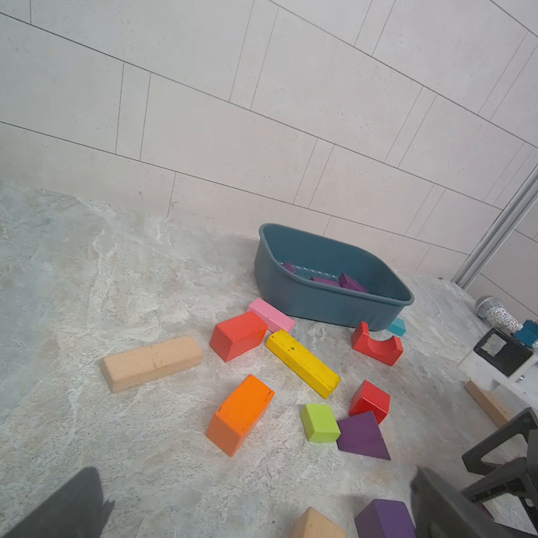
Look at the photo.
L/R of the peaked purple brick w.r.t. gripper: Right.
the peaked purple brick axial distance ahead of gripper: 6.3 inches.
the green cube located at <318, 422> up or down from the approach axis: Down.
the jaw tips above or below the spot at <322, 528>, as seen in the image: Above.
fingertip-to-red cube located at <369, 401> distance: 11.2 inches.
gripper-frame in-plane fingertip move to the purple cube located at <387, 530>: Right 3.8 inches, then down 6.6 inches.
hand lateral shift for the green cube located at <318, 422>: Right 2.3 inches.
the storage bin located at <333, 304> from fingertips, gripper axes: Right 4.2 inches, then down 5.6 inches, then forward 13.8 inches.
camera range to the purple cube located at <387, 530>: 9.4 inches.
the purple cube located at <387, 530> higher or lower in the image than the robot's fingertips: Lower.
